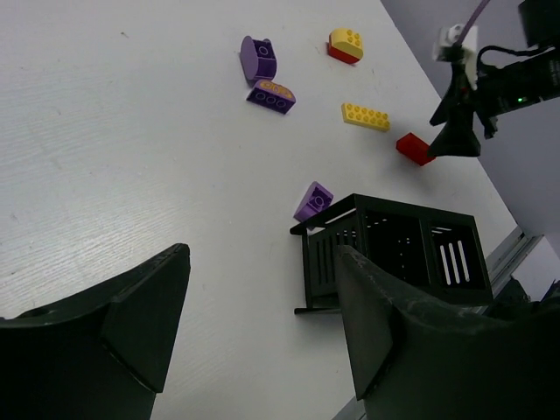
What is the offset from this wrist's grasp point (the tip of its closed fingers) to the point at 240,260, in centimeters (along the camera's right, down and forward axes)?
(-3.3, 3.8, 25.2)

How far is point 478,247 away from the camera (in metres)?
0.404

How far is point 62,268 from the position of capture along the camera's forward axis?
31.8 centimetres

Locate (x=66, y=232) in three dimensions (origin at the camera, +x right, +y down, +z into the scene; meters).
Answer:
(-0.200, 0.018, 0.328)

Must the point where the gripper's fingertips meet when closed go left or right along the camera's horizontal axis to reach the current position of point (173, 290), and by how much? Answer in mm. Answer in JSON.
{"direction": "left", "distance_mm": 32}

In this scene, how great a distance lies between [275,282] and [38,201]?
0.856 ft

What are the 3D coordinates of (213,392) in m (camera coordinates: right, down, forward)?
(-0.060, 0.180, 0.343)

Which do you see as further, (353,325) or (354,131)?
(354,131)

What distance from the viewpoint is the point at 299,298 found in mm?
422

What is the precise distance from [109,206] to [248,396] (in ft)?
0.806

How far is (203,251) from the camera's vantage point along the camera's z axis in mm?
386

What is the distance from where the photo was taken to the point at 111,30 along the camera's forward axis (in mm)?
422

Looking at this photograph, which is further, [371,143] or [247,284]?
[371,143]

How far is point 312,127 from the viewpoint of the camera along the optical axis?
52.8 centimetres

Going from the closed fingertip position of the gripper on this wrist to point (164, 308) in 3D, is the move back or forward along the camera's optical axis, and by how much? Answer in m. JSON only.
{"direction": "back", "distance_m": 0.032}

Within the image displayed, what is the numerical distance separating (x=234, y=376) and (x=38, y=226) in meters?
0.243

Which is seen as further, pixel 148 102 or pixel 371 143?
pixel 371 143

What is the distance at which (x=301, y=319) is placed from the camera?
41.4 cm

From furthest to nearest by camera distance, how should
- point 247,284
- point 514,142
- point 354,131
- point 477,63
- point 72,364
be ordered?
point 514,142 > point 354,131 > point 477,63 > point 247,284 > point 72,364

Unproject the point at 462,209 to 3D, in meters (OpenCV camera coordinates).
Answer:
(0.354, -0.007, 0.639)

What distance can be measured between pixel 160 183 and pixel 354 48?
1.372 feet

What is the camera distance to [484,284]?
389 mm

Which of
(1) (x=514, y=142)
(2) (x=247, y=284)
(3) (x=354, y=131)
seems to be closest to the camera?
(2) (x=247, y=284)

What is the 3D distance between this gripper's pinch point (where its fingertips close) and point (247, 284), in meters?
0.257

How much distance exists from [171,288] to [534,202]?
2.766ft

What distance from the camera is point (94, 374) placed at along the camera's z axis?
0.073 meters

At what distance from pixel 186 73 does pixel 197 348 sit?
0.342m
